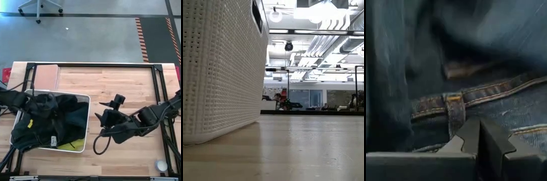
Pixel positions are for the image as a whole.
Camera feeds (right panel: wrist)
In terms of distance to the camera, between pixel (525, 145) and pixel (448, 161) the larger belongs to pixel (525, 145).
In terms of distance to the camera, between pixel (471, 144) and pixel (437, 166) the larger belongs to pixel (471, 144).
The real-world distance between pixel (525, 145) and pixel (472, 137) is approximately 2 cm.
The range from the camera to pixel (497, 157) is 6 cm.
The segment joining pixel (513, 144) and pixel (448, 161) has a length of 4 cm.
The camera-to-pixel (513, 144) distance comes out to 6 cm.
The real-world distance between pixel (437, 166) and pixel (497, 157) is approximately 3 cm.
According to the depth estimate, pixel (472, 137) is 7 cm from the camera.
